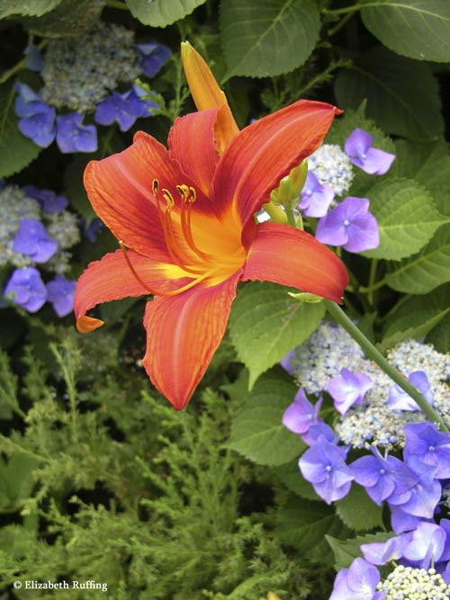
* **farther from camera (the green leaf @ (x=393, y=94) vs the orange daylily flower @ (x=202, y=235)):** green leaf
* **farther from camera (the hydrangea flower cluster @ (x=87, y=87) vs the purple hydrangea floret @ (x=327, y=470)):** hydrangea flower cluster
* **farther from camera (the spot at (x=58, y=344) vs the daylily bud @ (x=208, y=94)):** spot at (x=58, y=344)
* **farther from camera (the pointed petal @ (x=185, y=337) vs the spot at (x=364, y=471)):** spot at (x=364, y=471)
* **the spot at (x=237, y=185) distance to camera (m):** 0.471
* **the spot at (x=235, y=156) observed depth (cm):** 46.9
